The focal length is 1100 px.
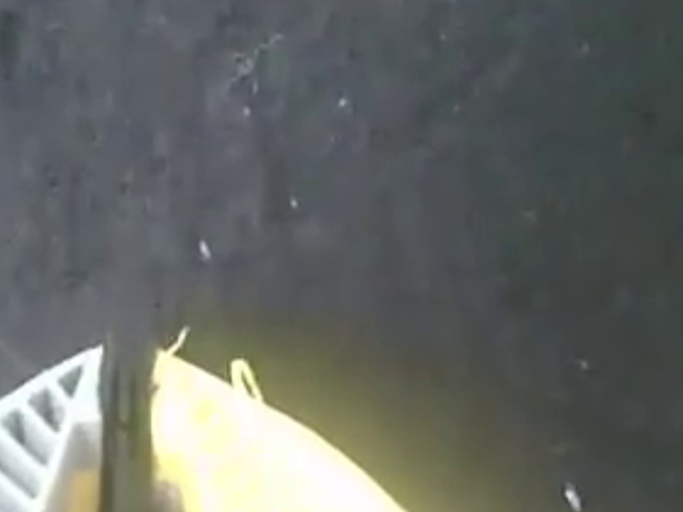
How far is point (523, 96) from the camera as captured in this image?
16.8 centimetres

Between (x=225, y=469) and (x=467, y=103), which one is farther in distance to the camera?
(x=467, y=103)

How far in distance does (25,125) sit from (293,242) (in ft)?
0.141

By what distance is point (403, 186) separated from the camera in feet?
0.533

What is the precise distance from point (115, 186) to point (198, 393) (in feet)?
0.157

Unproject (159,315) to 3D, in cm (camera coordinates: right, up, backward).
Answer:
(-2.6, -0.8, -15.4)

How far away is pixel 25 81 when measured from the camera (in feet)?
0.522

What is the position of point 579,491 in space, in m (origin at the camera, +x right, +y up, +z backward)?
(0.033, -0.032, -0.156)

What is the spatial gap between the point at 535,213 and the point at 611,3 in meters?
0.036

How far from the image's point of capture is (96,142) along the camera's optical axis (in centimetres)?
15.8

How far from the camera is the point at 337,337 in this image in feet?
0.513

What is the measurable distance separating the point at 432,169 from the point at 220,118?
0.106ft

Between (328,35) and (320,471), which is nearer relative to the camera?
(320,471)

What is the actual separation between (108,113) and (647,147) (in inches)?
3.16

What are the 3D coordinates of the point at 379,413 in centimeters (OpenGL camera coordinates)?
(0.5, -2.2, -15.5)

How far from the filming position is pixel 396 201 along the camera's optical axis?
0.530 feet

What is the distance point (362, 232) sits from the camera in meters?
0.160

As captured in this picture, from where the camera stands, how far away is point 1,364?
150 millimetres

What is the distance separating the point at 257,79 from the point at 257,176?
1.5cm

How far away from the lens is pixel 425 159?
0.164 metres
